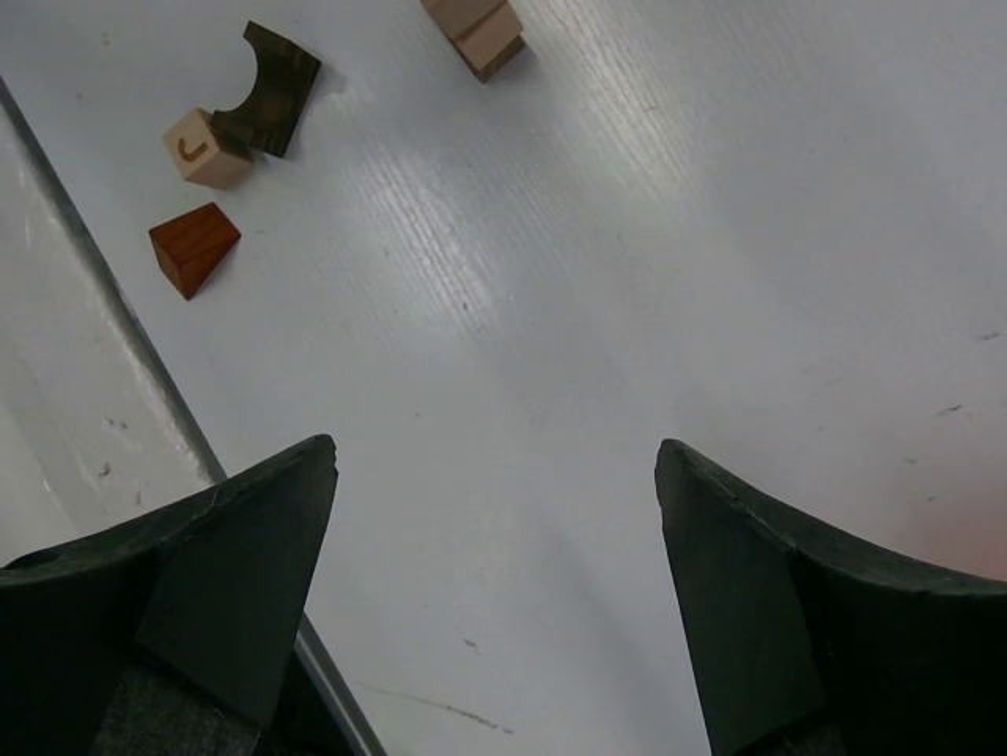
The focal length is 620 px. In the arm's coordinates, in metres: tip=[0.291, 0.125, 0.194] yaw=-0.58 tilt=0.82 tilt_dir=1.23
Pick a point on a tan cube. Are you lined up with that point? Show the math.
Tan cube: pixel (208, 161)
Where the gripper would land if lowered straight down: (598, 380)
Error right in the image ≈ -0.213 m
Error up in the image ≈ 0.121 m
Image right, in the arm's axes = (cos(yaw), sin(yaw)) = (cos(-0.58), sin(-0.58)) = (0.836, -0.548)
Image up, in the arm's axes = (-sin(yaw), cos(yaw)) = (0.548, 0.836)
Move = error right × image right + error up × image up = -0.213 × (0.836, -0.548) + 0.121 × (0.548, 0.836) = (-0.112, 0.218) m
New position = tip + move = (0.291, 0.125) + (-0.112, 0.218) = (0.179, 0.343) m
Distance to move = √((-0.112)² + 0.218²) = 0.245 m
Lined up (within 0.02 m)? 0.245 ≥ 0.02, so no
